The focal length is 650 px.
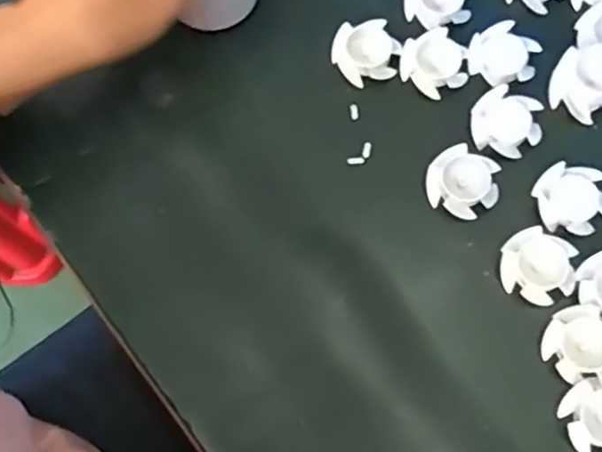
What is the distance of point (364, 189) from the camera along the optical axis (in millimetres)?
380

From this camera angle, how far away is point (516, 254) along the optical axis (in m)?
0.352

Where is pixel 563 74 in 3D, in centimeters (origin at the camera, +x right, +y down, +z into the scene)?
(15.4, -8.9, 37.9)

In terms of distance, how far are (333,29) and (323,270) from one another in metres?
0.145

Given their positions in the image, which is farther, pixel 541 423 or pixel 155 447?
pixel 155 447

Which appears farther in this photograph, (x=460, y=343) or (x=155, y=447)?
(x=155, y=447)

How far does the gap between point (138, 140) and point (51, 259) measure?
73.2 centimetres

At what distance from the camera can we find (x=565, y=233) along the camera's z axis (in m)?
0.363

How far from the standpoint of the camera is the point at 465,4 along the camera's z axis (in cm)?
40.1

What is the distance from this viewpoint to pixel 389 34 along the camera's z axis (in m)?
0.394

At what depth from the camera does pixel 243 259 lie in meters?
0.372

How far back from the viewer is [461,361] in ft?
1.159

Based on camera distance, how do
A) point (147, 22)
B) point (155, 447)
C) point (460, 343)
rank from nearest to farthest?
point (147, 22) < point (460, 343) < point (155, 447)

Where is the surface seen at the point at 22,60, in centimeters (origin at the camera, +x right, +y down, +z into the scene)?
(-13.4, -8.0, 31.4)

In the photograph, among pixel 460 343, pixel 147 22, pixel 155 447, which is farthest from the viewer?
pixel 155 447

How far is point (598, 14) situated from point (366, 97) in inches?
5.90

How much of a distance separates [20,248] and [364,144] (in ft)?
2.581

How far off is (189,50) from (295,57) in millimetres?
63

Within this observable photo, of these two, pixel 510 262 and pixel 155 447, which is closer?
pixel 510 262

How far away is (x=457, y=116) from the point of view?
1.264 ft

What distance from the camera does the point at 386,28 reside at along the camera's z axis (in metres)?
0.392

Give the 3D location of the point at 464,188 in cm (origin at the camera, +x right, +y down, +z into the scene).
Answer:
(9.4, -2.2, 37.3)

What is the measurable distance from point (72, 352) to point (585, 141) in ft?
1.386
